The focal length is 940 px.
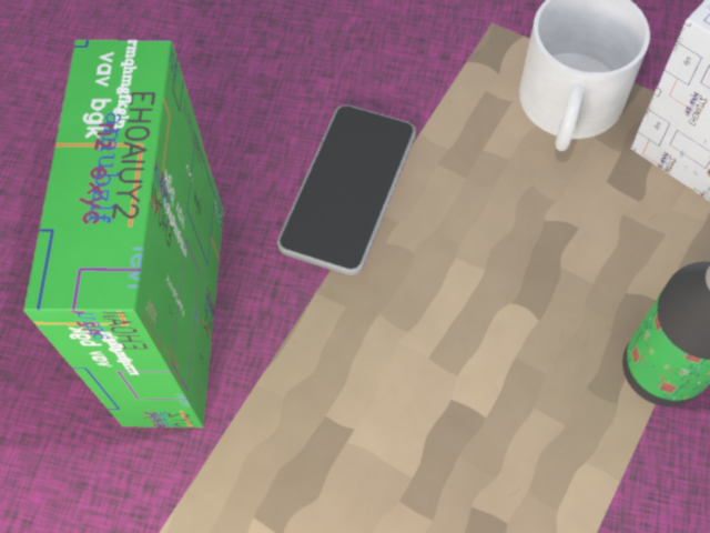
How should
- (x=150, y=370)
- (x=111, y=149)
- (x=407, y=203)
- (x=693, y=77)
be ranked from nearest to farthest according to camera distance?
(x=111, y=149) < (x=150, y=370) < (x=693, y=77) < (x=407, y=203)

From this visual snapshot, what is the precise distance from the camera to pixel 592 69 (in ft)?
2.551

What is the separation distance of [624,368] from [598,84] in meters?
0.207

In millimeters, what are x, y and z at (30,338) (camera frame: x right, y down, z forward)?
(-238, 52, 688)

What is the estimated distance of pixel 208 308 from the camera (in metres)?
0.668

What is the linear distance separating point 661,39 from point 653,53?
0.017m

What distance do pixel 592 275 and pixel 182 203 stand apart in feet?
1.020

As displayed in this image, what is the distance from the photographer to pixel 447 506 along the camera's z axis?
62.7 cm

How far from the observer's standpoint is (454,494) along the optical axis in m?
0.630

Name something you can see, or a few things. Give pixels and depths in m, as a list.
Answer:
- box (130, 235): 0.490 m
- mug (585, 49): 0.777 m
- phone (347, 190): 0.727 m

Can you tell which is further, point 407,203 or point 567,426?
point 407,203

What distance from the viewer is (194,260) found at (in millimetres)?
620

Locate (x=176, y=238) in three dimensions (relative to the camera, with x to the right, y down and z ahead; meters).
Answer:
(-0.107, -0.017, 0.566)

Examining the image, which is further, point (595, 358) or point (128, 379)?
point (595, 358)

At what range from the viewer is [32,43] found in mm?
808

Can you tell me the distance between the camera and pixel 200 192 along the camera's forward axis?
2.088 feet

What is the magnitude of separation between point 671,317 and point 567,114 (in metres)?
0.188

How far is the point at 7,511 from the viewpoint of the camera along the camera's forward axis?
63.3 centimetres
